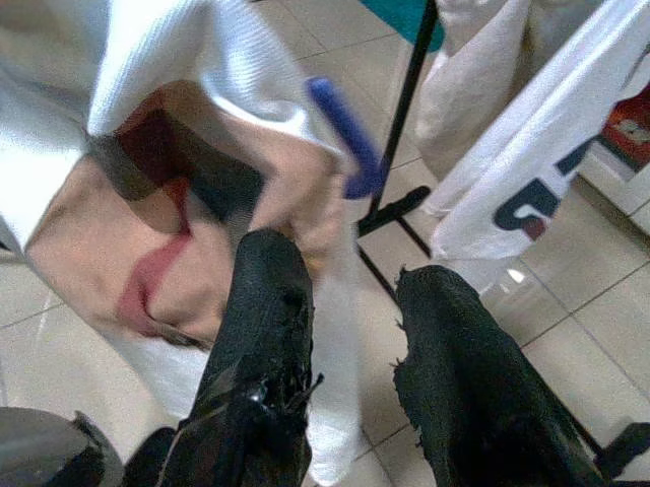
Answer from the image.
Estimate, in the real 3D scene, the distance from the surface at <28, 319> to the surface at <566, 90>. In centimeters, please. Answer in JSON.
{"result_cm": 101.2}
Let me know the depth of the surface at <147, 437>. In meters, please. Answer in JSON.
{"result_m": 0.738}
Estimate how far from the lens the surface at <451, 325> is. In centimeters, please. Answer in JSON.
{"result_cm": 7.3}
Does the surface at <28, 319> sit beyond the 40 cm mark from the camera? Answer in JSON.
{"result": true}
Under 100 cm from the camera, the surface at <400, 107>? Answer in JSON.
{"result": true}
